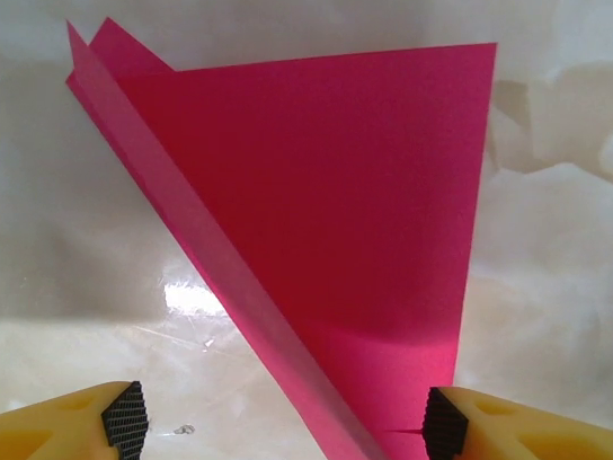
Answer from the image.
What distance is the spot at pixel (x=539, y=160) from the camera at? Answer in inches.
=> Maybe 4in.
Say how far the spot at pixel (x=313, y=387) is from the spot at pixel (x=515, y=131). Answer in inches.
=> Close to 3in.
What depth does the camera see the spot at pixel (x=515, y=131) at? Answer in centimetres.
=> Somewhere near 11cm.
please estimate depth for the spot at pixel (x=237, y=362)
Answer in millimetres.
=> The camera is 118mm from the spot at pixel (x=237, y=362).
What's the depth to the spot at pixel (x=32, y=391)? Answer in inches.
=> Approximately 4in.
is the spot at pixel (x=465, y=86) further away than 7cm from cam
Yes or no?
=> Yes
